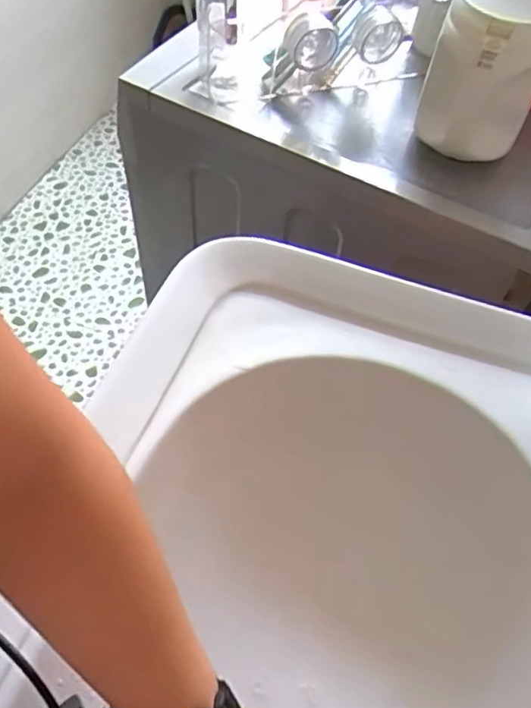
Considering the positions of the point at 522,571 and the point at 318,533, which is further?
the point at 318,533

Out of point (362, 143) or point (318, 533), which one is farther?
point (362, 143)

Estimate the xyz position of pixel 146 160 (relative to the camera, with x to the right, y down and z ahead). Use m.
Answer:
(-0.168, -0.274, 0.840)

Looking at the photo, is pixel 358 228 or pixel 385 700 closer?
pixel 385 700

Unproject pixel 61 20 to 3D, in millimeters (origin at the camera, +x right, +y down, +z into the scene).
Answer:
(-556, -908, 1606)

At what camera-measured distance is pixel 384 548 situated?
18.52 inches

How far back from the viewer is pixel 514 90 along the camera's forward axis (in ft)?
1.967

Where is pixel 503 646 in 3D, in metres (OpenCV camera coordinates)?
(0.171, 0.210, 0.434)

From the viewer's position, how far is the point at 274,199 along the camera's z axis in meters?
0.747

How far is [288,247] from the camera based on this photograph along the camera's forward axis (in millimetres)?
541

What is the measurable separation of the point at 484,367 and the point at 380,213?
0.262 metres

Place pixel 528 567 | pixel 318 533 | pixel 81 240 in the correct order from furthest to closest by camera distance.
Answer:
pixel 81 240 > pixel 318 533 > pixel 528 567

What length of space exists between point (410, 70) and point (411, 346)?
53.4 centimetres

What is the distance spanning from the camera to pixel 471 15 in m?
0.594

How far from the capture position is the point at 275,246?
54.4 cm

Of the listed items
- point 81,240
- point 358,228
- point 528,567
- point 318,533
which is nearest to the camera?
point 528,567

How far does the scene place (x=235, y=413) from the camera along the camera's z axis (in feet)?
1.581

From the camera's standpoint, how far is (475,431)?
1.498 feet

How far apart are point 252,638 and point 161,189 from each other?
619 mm

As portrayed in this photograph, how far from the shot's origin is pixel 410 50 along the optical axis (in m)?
0.847

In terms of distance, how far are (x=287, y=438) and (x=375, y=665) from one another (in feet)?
0.597

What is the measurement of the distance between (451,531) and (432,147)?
461 mm

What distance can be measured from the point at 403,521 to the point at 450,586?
2.25 inches
